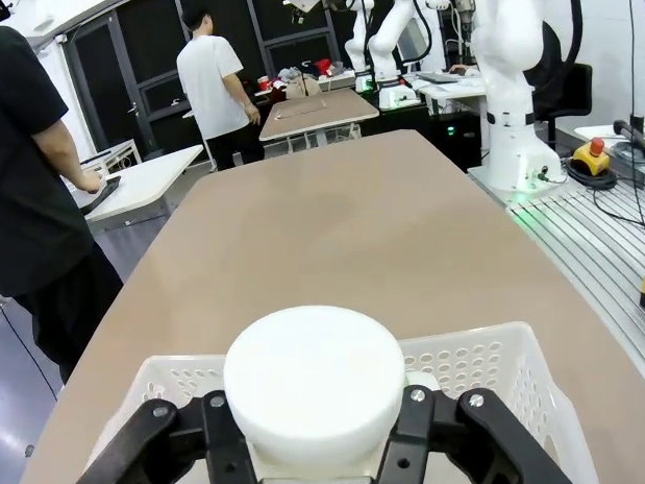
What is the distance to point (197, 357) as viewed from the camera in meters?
0.254

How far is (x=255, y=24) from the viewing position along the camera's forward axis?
3.870 metres

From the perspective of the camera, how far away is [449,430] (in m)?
0.092

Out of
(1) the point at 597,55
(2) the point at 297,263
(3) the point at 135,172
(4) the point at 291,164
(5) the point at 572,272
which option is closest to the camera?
(2) the point at 297,263

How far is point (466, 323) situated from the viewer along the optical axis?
0.331 m

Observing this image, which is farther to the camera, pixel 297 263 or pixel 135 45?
pixel 135 45

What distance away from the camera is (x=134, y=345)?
400mm

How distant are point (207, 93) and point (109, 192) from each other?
54.14 inches

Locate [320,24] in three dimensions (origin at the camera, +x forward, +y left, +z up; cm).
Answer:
(401.4, 1.6, 260.8)

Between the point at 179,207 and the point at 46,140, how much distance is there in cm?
38.9

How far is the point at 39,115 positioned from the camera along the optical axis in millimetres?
644

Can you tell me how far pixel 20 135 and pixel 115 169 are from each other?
3295 millimetres

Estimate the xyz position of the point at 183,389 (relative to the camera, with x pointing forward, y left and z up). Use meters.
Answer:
(0.269, 0.110, -0.117)

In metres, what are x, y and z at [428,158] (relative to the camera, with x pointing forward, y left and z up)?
(0.732, -0.215, 0.170)

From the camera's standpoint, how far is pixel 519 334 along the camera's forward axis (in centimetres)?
21.0

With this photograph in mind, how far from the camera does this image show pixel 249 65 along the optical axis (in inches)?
163.27

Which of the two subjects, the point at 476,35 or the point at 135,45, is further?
the point at 135,45

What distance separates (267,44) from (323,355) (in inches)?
182.97

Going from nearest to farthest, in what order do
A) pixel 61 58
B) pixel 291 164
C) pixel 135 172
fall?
pixel 291 164, pixel 135 172, pixel 61 58

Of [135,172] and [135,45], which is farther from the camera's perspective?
[135,45]

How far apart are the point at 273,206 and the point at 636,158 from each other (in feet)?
3.031

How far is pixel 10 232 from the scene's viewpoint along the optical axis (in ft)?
2.133

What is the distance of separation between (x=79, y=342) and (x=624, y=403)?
1118mm
